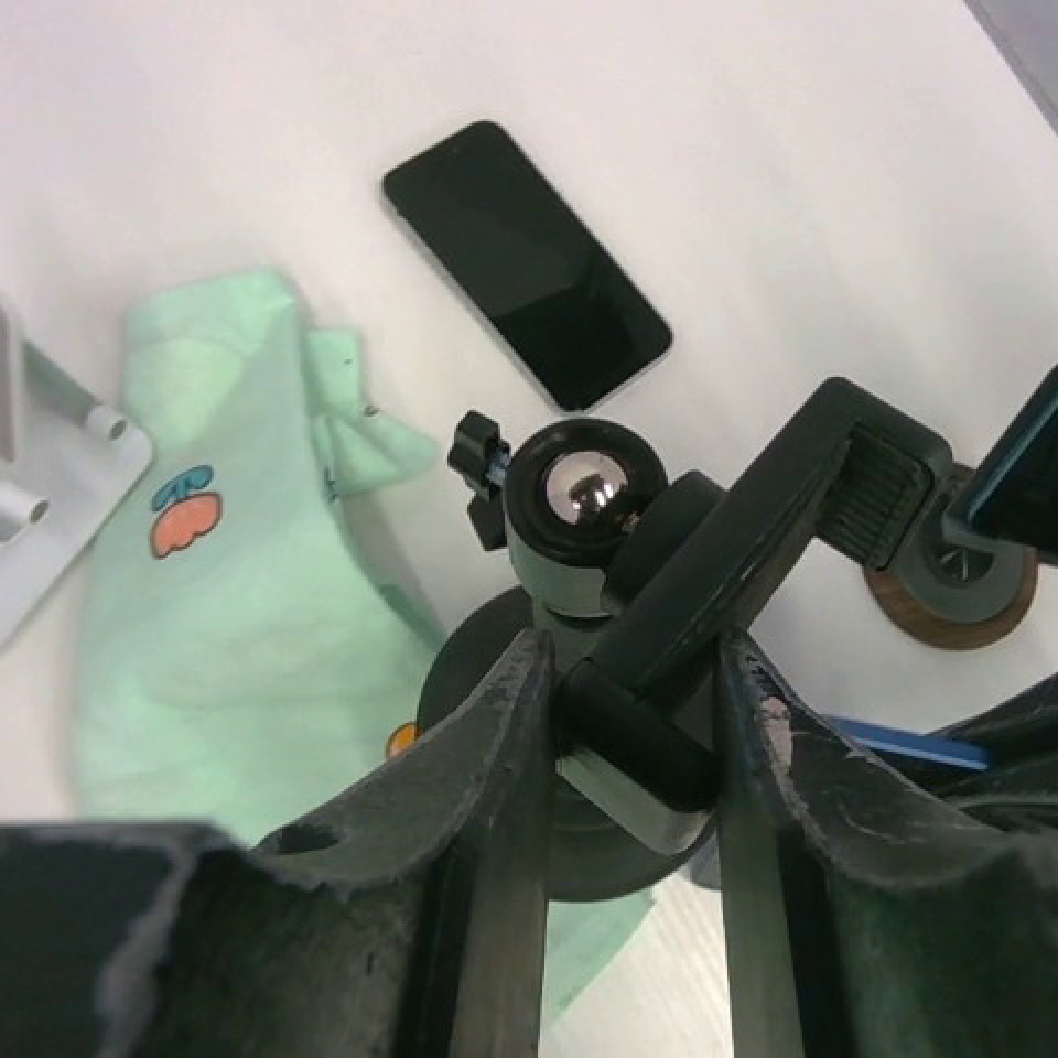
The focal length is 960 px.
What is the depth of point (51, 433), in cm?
37.2
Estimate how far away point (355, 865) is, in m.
0.064
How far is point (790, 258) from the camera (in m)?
0.491
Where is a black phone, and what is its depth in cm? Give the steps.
Location: (527, 263)
Endpoints: (430, 147), (626, 381)
Apparent size = sqrt((626 - 430)^2 + (381 - 147)^2) = 305 px
Real size ≈ 14.6 cm
Depth = focal length * real size / apparent size = 960 * 14.6 / 305 = 46.0 cm
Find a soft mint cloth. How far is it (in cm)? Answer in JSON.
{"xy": [254, 655], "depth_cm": 34.4}
